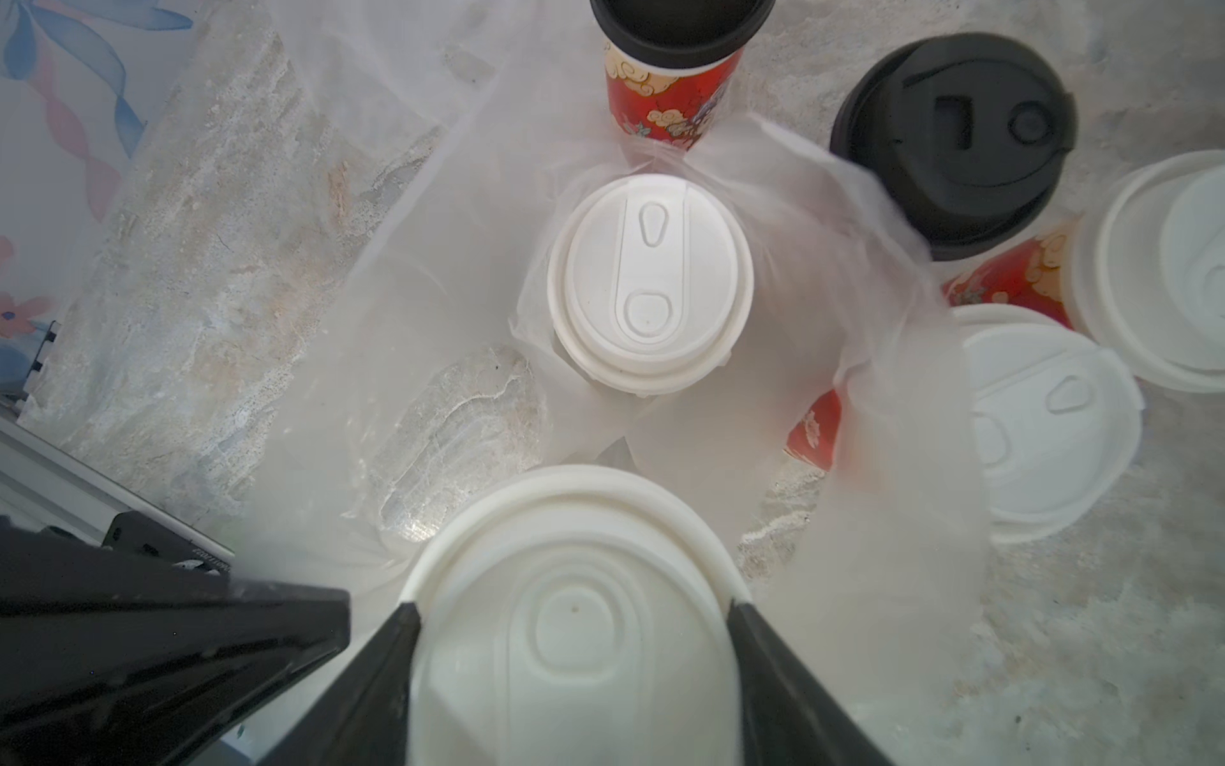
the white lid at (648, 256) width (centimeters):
9
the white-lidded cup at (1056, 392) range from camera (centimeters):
16
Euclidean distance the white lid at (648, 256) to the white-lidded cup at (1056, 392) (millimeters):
163
